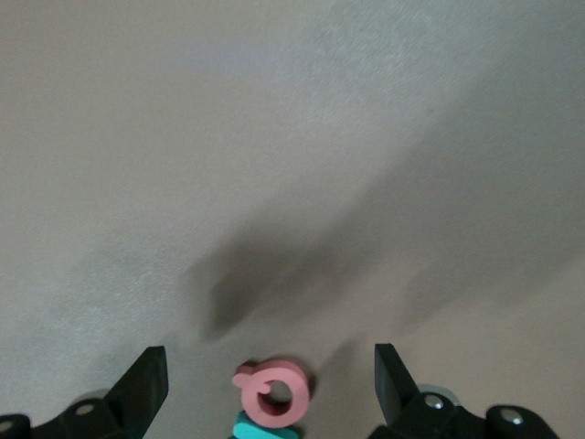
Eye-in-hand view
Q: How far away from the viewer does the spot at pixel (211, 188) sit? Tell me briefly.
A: 6.5 inches or so.
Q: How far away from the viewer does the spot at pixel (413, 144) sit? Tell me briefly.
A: 6.4 inches or so.
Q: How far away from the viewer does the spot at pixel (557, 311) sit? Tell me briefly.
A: 6.7 inches or so.
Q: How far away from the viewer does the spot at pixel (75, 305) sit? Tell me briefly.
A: 6.8 inches or so.
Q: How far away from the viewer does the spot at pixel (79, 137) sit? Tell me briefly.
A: 6.4 inches or so.
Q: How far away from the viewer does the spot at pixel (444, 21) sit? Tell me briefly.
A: 6.1 inches or so.
